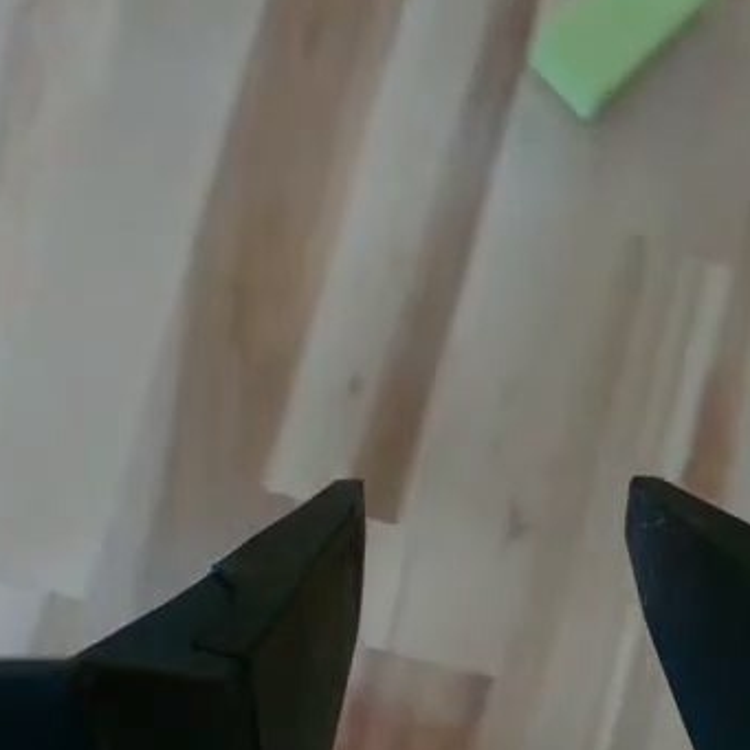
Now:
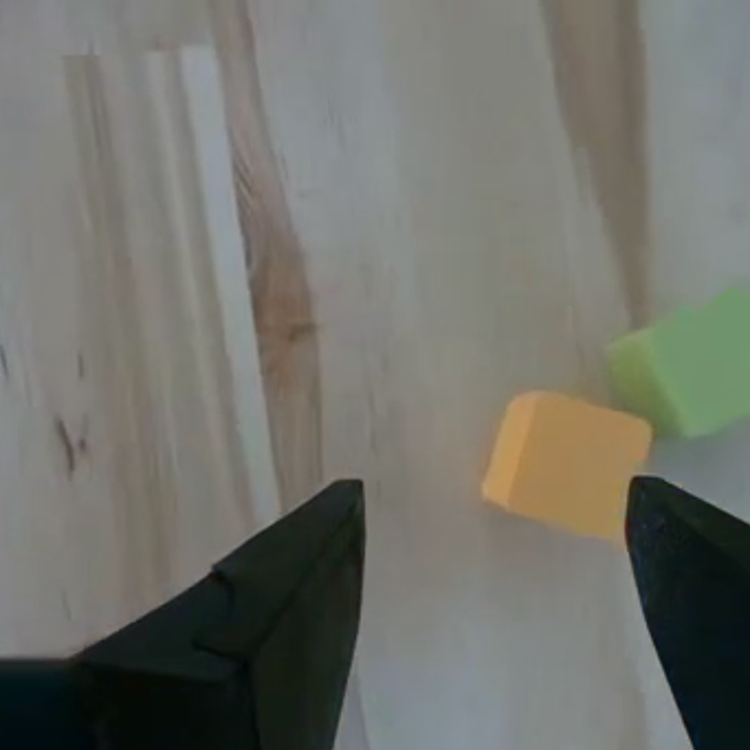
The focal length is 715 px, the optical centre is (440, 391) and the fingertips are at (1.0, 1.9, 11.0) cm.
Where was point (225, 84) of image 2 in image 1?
[729, 303]
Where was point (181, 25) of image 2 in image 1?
[717, 246]
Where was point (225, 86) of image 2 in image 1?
[728, 304]
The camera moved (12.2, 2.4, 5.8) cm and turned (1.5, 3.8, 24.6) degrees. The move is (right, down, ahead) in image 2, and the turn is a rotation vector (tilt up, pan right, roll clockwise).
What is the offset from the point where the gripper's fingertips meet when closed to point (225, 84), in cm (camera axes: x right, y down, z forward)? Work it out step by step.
Match in image 1: (729, 303)
Lens distortion: small
With the camera's turn undone = (729, 303) rotated by (-1.5, -3.8, -24.6) degrees = (619, 224)
Disparity in x = 619 - 225 = 394 px
Pixels from centre = 619 - 440 = 179 px
Depth = (focal length × move right - pixels from centre × move ahead) / disparity = (715 × 12.2 - 179 × 5.8) / 394 = (8723 - 1038.2) / 394 = 7684.8 / 394 = 19.5 cm
Right of the camera = (x - centre x) × depth / focal length = (225 - 440) × 19.5 / 715 = -5.9 cm
Down from the camera = (y - centre y) × depth / focal length = (84 - 391) × 19.5 / 715 = -8.4 cm
Offset = (right, down, depth) - fingertips = (-5.9, -8.4, 19.5) - (1.0, 1.9, 11.0) = (-6.9, -10.3, 8.5) cm
Is that point where the fingertips would close? no
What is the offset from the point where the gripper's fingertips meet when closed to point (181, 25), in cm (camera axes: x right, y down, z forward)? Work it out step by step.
Match in image 1: (717, 246)
Lens distortion: small
With the camera's turn undone = (717, 246) rotated by (-1.5, -3.8, -24.6) degrees = (585, 178)
Disparity in x = 585 - 181 = 404 px
Pixels from centre = 585 - 440 = 145 px
Depth = (focal length × move right - pixels from centre × move ahead) / disparity = (715 × 12.2 - 145 × 5.8) / 404 = (8723 - 841) / 404 = 7882 / 404 = 19.5 cm
Right of the camera = (x - centre x) × depth / focal length = (181 - 440) × 19.5 / 715 = -7.1 cm
Down from the camera = (y - centre y) × depth / focal length = (25 - 391) × 19.5 / 715 = -10.0 cm
Offset = (right, down, depth) - fingertips = (-7.1, -10.0, 19.5) - (1.0, 1.9, 11.0) = (-8.1, -11.9, 8.5) cm
Is that point where the fingertips would close? no
